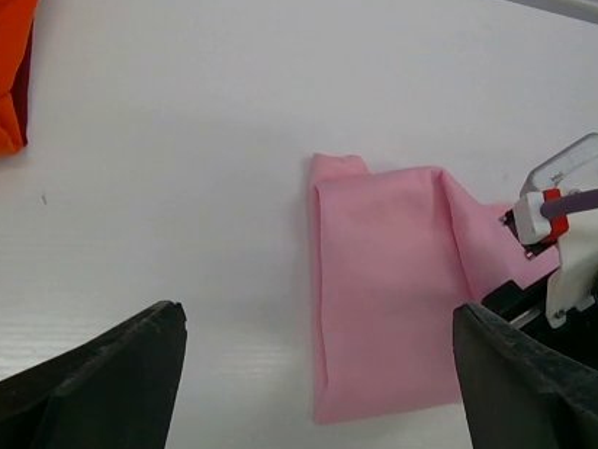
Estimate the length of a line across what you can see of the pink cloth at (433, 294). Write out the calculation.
Actual span ≈ 17.7 cm
Edge pixels: (431, 168), (436, 404)
Span in pixels = √((436 − 431)² + (404 − 168)²) = 236 px
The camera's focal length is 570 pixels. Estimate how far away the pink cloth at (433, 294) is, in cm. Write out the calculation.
Distance from the camera = focal length × actual span ÷ span in pixels = 570 × 17.7 ÷ 236 = 42.8 cm
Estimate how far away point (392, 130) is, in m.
0.467
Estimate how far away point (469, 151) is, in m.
0.492
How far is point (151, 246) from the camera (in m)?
0.371
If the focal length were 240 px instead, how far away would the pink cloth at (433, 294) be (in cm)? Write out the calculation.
Distance from the camera = focal length × actual span ÷ span in pixels = 240 × 17.7 ÷ 236 = 18.0 cm
